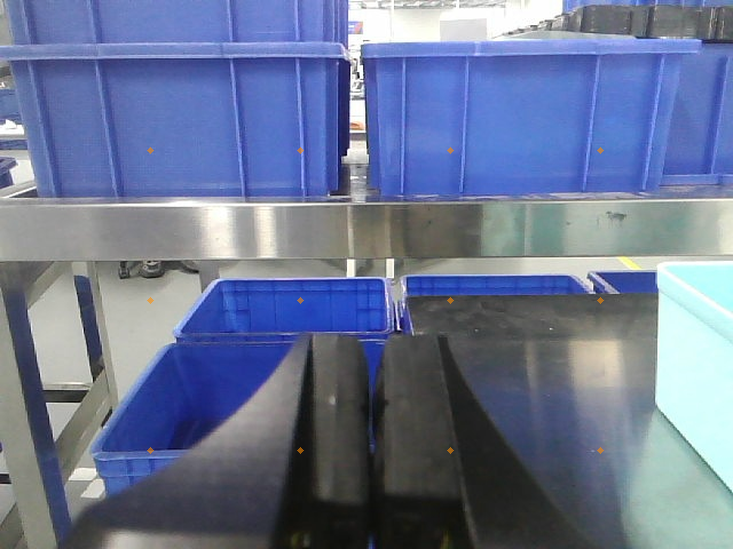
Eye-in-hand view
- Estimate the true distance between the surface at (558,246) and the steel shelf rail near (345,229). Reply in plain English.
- Approximately 21.7 centimeters.
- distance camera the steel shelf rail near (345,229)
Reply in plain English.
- Roughly 57.1 centimeters from the viewpoint.
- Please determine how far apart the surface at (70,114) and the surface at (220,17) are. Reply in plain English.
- Straight line: 18.9 centimeters.
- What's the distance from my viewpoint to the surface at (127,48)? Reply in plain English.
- 56.5 centimeters.
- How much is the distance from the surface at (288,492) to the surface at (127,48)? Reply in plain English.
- approx 58.9 centimeters
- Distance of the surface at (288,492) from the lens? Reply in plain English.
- Estimated at 6.7 centimeters.
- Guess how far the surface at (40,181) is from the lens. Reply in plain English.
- About 61.9 centimeters.
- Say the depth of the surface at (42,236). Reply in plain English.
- Around 56.8 centimeters.
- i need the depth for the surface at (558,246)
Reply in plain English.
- Looks like 57.6 centimeters.
